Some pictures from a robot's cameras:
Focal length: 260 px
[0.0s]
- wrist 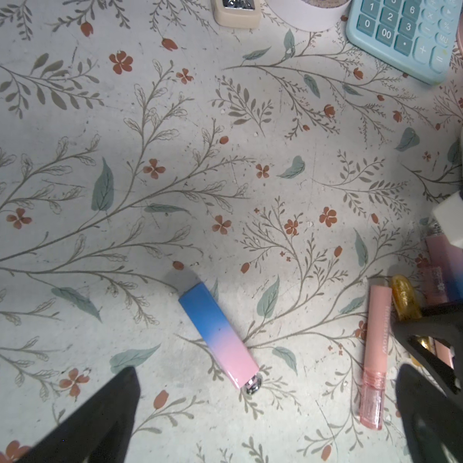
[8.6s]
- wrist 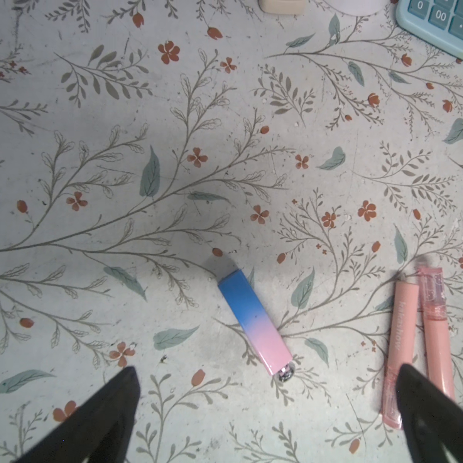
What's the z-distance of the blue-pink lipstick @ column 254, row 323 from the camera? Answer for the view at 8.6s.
17.4 centimetres
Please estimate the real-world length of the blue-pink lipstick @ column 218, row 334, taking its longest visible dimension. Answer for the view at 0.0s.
8.0 centimetres
